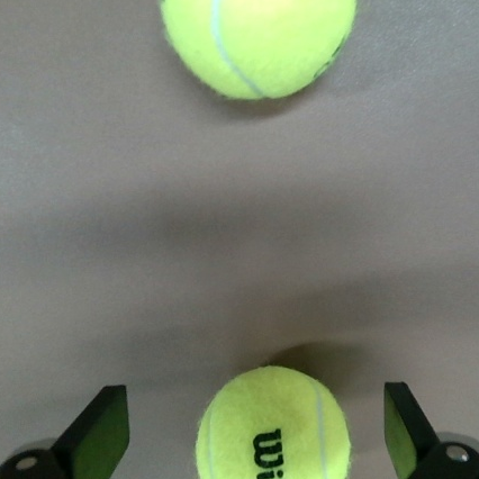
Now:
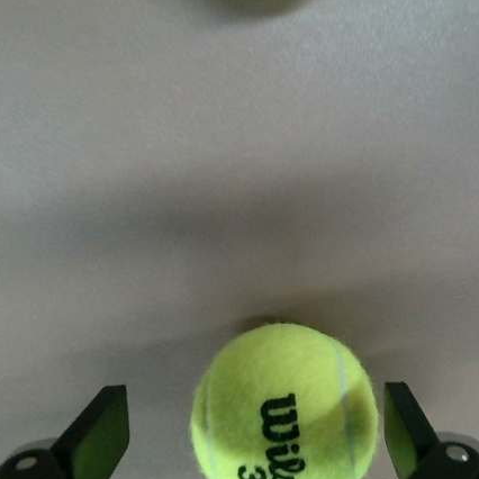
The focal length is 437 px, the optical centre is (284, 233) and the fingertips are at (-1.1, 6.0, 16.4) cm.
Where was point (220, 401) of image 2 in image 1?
[220, 435]
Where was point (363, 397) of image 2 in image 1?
[337, 430]
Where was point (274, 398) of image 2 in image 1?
[263, 432]
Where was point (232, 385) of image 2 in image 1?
[229, 421]
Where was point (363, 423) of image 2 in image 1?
[336, 452]
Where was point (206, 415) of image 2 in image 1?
[208, 445]
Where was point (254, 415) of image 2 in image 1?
[247, 447]
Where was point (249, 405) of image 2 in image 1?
[243, 439]
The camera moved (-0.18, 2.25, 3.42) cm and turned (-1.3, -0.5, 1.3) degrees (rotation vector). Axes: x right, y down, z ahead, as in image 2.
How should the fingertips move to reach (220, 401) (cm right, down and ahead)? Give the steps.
Match in image 1: (220, 435)
Lens distortion: small
With the camera's turn undone = (220, 435) rotated by (1.3, 0.5, -1.3) degrees = (229, 424)
Parallax in y = 424 − 401 = 23 px
Pixels from centre = 424 − 233 = 191 px
Depth = (focal length × move down − pixels from centre × move ahead) / parallax = (437 × 2.25 − 191 × 3.42) / 23 = (983.25 − 653.22) / 23 = 330.03 / 23 = 14.3 cm
Right of the camera = (x − centre x) × depth / focal length = (220 − 284) × 14.3 / 437 = -2.1 cm
Down from the camera = (y − centre y) × depth / focal length = (401 − 233) × 14.3 / 437 = 5.5 cm
From the fingertips = (right, down, depth) − fingertips = (-2.1, 5.5, 14.3) − (-1.1, 6.0, 16.4) = (-1.0, -0.5, -2.1) cm
Between the fingers? yes
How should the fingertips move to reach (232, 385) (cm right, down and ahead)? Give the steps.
Match in image 1: (229, 421)
Lens distortion: small
With the camera's turn undone = (229, 421) rotated by (1.3, 0.5, -1.3) degrees = (237, 410)
Parallax in y = 410 − 385 = 25 px
Pixels from centre = 410 − 233 = 177 px
Depth = (focal length × move down − pixels from centre × move ahead) / parallax = (437 × 2.25 − 177 × 3.42) / 25 = (983.25 − 605.34) / 25 = 377.91 / 25 = 15.1 cm
Right of the camera = (x − centre x) × depth / focal length = (232 − 284) × 15.1 / 437 = -1.8 cm
Down from the camera = (y − centre y) × depth / focal length = (385 − 233) × 15.1 / 437 = 5.3 cm
From the fingertips = (right, down, depth) − fingertips = (-1.8, 5.3, 15.1) − (-1.1, 6.0, 16.4) = (-0.7, -0.7, -1.3) cm
Between the fingers? yes
